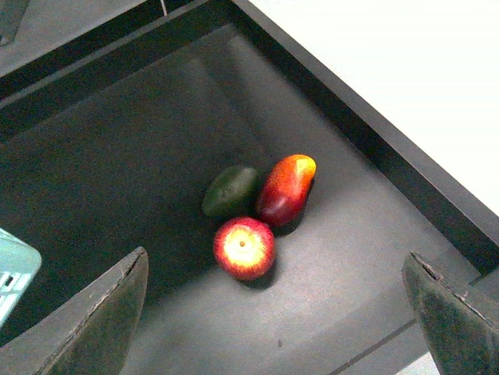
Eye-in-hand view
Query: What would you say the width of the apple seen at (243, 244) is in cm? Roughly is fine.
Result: Maybe 8 cm.
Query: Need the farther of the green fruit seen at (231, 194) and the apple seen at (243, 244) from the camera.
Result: The green fruit sits farther back.
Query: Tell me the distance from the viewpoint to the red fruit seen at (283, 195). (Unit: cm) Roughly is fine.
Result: 42 cm from the camera.
